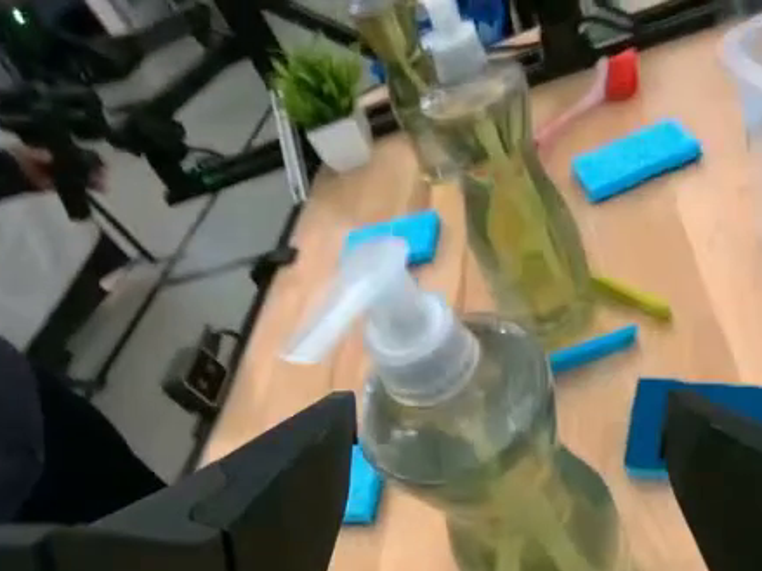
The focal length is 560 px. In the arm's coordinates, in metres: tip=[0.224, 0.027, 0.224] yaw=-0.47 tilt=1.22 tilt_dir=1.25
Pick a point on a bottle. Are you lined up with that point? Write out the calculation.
Bottle: pixel (459, 433)
Spot straight below the gripper: below the picture
Error right in the picture ≈ -0.020 m
Error up in the picture ≈ 0.019 m
Picture right, in the arm's axes = (cos(yaw), sin(yaw)) = (cos(-0.47), sin(-0.47)) = (0.892, -0.453)
Picture up, in the arm's axes = (-sin(yaw), cos(yaw)) = (0.453, 0.892)
Move = error right × picture right + error up × picture up = -0.020 × (0.892, -0.453) + 0.019 × (0.453, 0.892) = (-0.009, 0.026) m
New position = tip + move = (0.224, 0.027) + (-0.009, 0.026) = (0.215, 0.053) m
Length of the move = √((-0.009)² + 0.026²) = 0.028 m
Lined up (within 0.02 m)? 0.028 ≥ 0.02, so no
